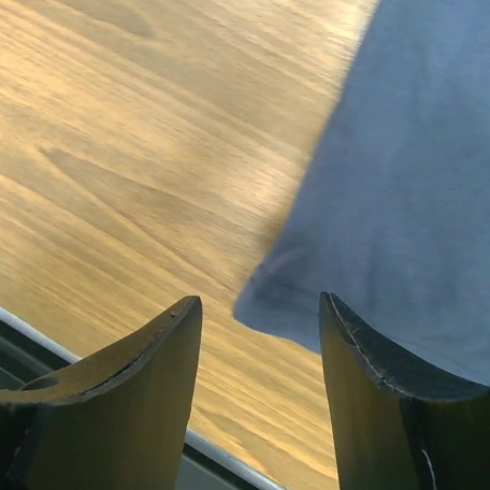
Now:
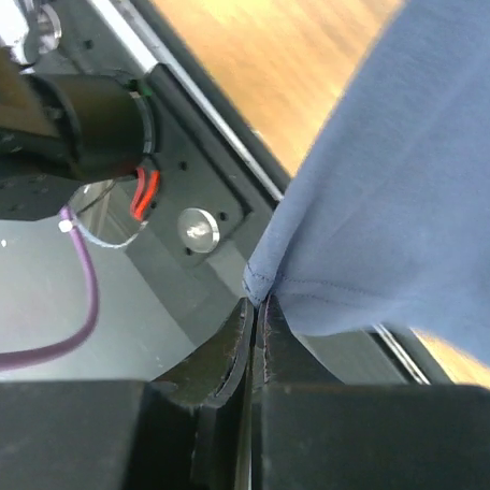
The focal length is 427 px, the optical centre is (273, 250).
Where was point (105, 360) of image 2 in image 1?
out of view
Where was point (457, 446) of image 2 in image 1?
on the gripper
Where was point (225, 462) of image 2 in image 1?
on the gripper
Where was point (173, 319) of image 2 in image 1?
out of view
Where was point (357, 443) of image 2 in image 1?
on the gripper
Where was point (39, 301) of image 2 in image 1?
out of view
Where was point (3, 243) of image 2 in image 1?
out of view
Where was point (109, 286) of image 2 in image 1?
out of view
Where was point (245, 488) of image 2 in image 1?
on the gripper
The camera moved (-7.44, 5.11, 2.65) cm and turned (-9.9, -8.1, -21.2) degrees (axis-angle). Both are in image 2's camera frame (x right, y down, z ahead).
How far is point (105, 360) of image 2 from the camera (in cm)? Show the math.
In image 1: out of view, so can't triangulate
Estimated depth ≈ 38.4 cm
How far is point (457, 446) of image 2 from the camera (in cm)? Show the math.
In image 1: it moves with the camera, so can't triangulate
Estimated depth ≈ 3.0 cm
